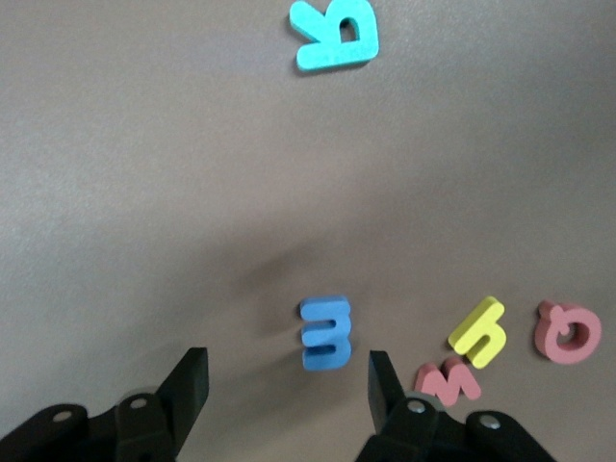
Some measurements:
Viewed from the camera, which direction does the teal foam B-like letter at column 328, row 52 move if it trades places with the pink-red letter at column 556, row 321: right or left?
Right
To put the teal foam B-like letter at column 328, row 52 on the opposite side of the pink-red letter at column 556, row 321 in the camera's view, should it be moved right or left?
Right
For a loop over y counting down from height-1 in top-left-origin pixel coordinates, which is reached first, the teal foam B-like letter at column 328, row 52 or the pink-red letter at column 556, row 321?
The pink-red letter
